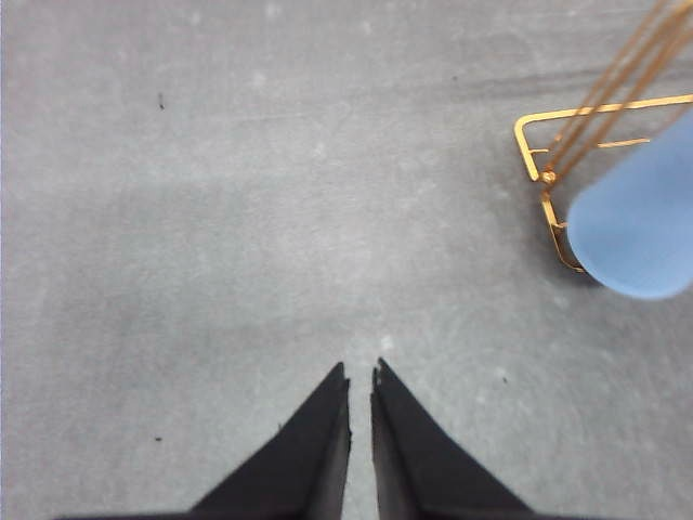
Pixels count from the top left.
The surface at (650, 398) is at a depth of 325 mm.
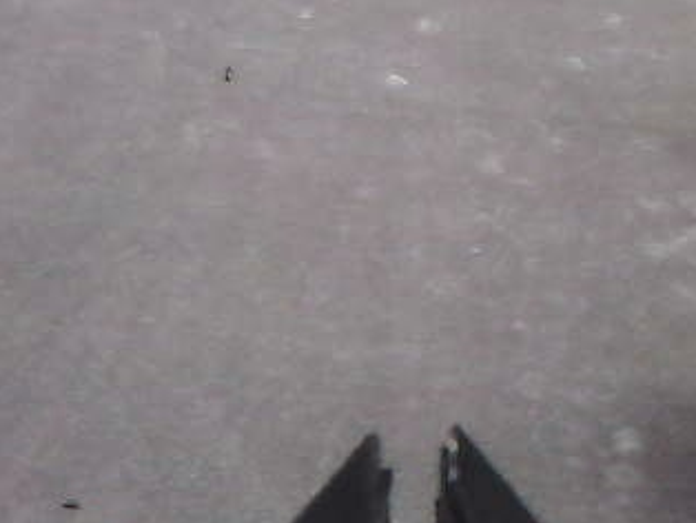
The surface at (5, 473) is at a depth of 262 mm.
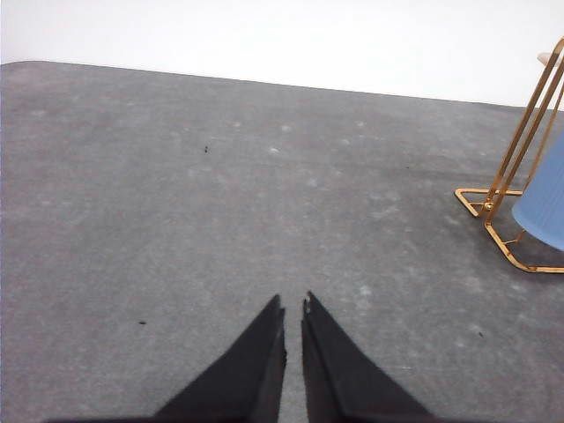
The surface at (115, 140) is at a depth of 450 mm.
